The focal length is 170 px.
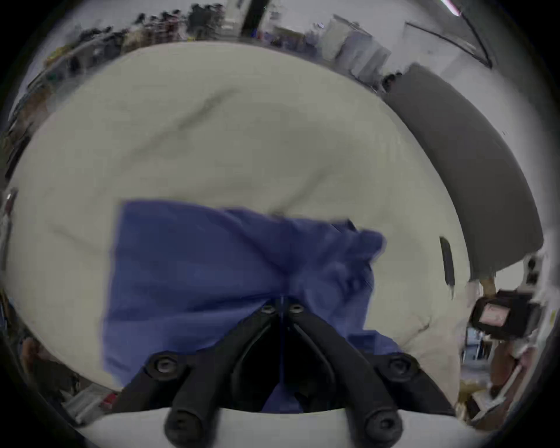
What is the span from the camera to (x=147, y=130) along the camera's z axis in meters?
0.189

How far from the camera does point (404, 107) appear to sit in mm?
772

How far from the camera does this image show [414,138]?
762mm
